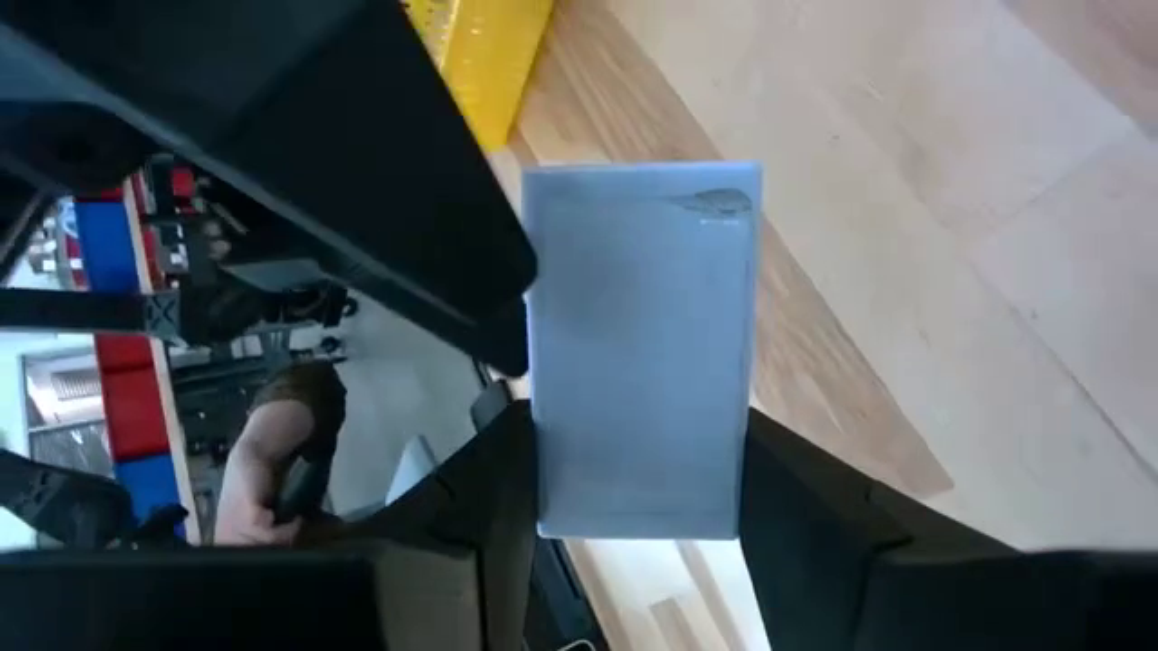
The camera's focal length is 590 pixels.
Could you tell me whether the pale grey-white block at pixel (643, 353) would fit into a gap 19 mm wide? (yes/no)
no
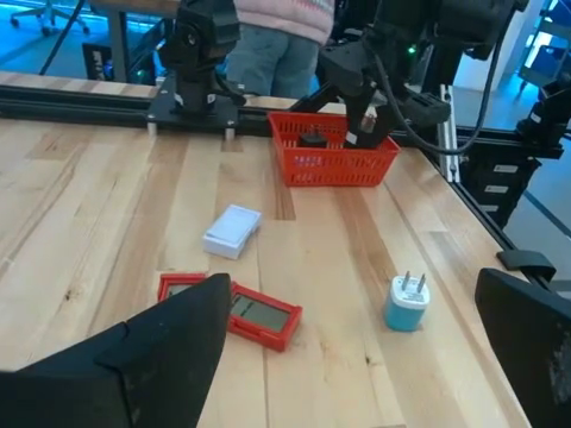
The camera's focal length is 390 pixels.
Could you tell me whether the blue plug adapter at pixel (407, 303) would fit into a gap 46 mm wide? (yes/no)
yes
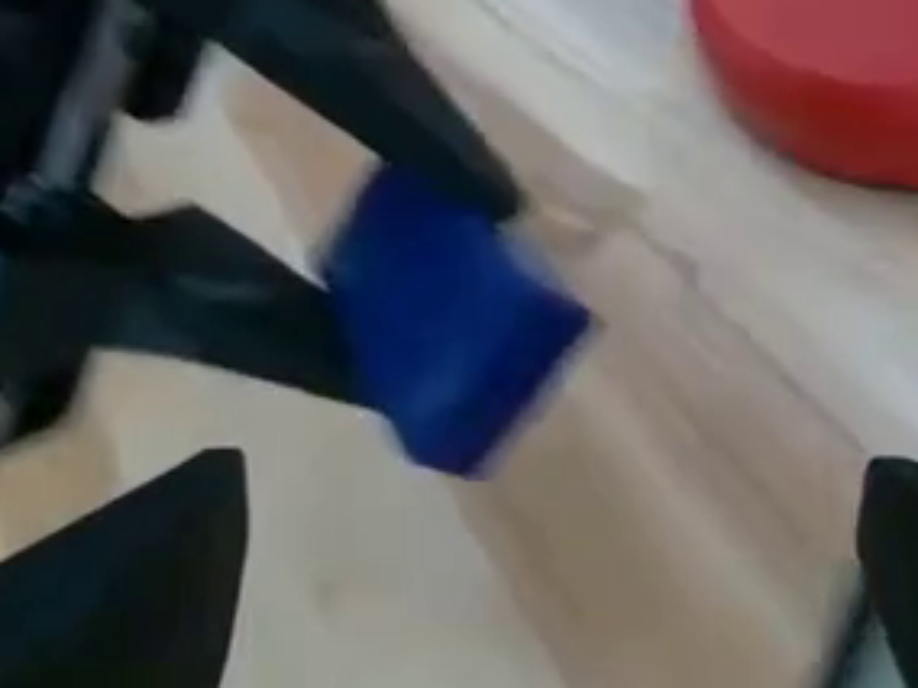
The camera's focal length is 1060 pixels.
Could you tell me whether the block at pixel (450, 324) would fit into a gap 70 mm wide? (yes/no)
yes
